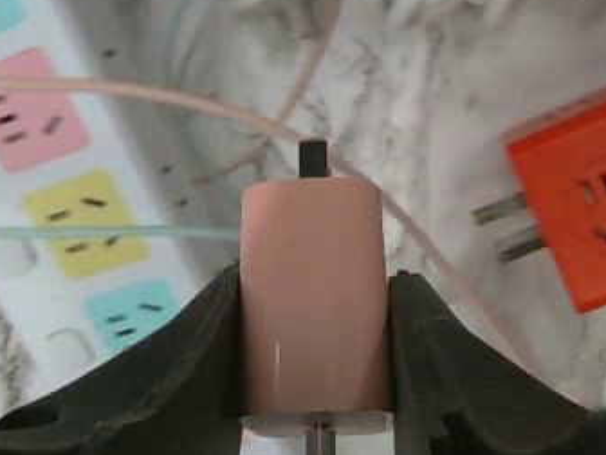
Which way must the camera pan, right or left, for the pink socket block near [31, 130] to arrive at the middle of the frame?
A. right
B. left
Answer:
B
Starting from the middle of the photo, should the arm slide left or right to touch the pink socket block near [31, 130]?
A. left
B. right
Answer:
A
